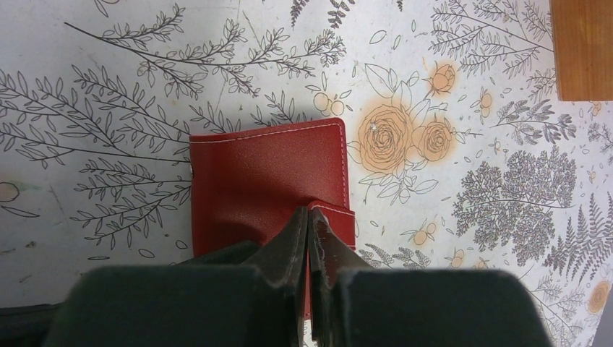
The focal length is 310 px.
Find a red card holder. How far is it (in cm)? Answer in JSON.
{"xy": [271, 169], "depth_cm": 15.0}
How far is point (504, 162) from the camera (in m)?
0.238
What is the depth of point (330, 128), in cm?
15.4
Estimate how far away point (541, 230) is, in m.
0.278
